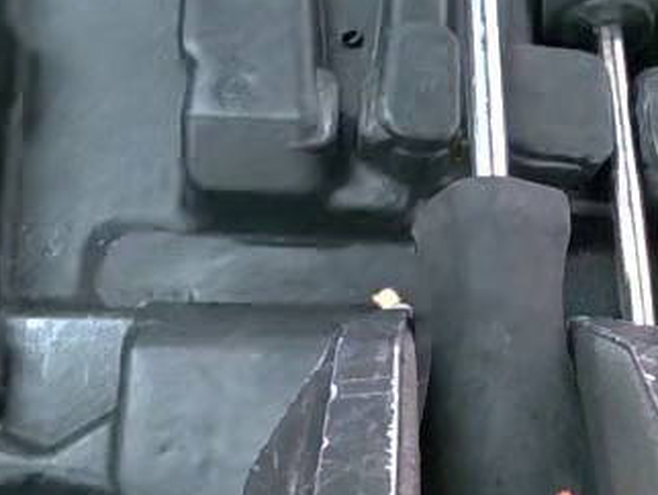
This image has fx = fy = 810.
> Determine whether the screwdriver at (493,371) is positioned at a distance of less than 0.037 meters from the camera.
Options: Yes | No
No
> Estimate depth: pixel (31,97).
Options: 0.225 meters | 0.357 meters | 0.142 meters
0.142 meters
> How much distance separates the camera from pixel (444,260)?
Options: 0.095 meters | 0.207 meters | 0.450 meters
0.095 meters
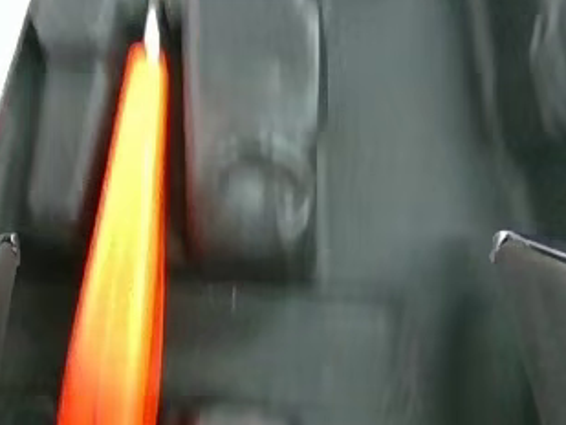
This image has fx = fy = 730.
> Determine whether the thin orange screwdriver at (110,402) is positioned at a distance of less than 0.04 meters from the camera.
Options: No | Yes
No
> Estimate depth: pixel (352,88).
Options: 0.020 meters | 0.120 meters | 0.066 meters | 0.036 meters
0.120 meters
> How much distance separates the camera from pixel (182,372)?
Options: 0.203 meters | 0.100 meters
0.100 meters
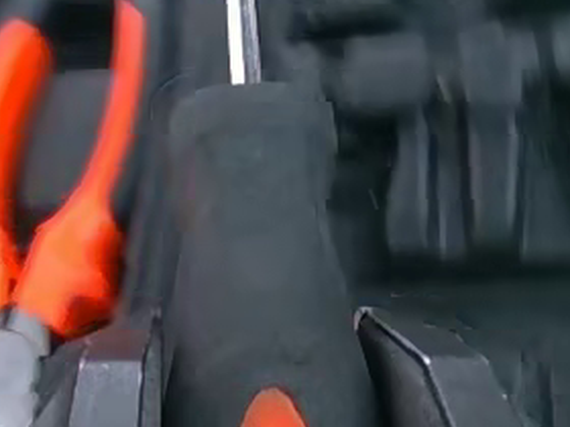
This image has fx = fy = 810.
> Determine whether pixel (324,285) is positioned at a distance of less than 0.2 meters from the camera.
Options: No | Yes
Yes
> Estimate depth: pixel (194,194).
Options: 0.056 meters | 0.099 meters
0.099 meters
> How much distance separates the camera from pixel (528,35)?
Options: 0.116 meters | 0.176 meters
0.176 meters
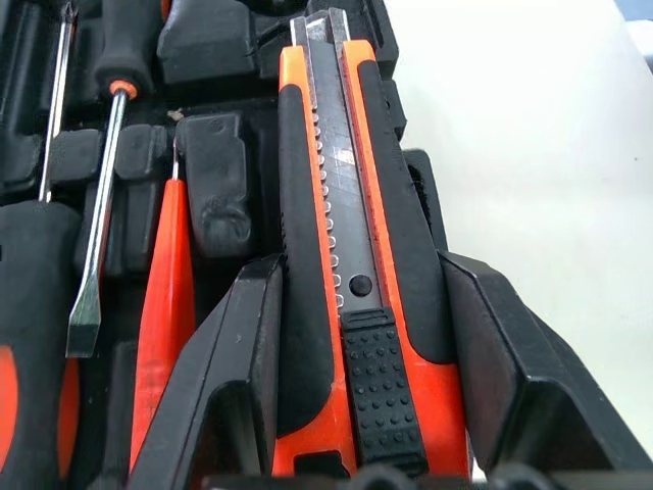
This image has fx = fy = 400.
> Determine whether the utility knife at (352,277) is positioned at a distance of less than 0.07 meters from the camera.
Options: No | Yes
No
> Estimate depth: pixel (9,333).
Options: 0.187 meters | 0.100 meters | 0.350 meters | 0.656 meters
0.100 meters
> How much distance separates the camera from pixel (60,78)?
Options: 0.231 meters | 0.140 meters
0.140 meters
